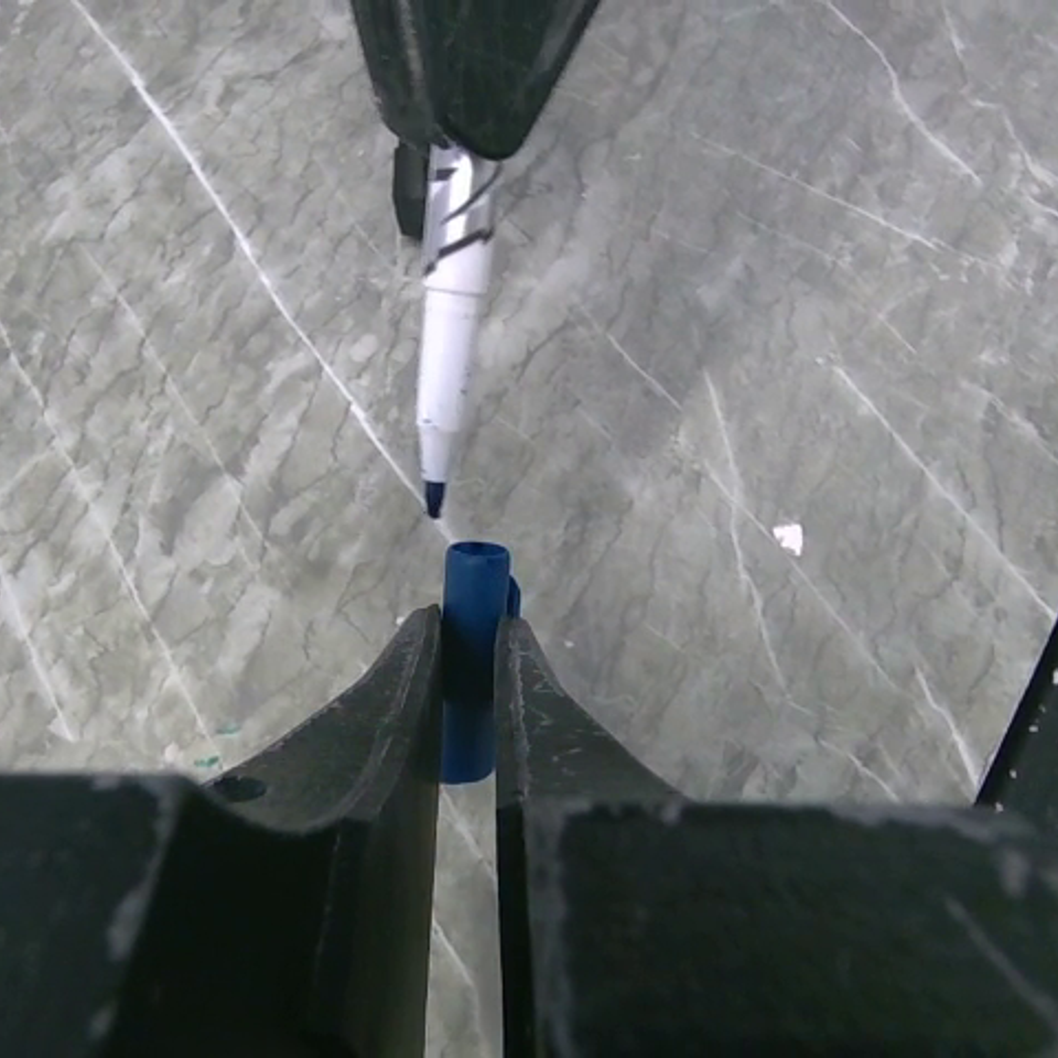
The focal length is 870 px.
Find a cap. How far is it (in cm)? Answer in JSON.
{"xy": [474, 583], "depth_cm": 14.1}
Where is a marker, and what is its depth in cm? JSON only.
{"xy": [450, 331], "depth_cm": 12.6}
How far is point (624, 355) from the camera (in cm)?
25.6
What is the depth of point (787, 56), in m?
0.302
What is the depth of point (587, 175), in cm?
27.9
